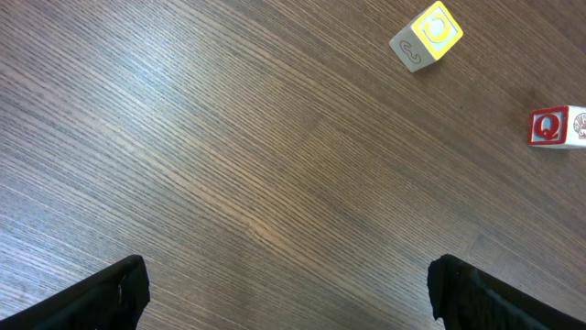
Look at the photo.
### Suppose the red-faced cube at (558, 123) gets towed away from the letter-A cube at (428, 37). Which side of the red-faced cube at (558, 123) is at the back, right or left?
left

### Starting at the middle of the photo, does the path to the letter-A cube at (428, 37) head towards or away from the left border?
away from

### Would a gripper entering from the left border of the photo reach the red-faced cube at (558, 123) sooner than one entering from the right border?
no

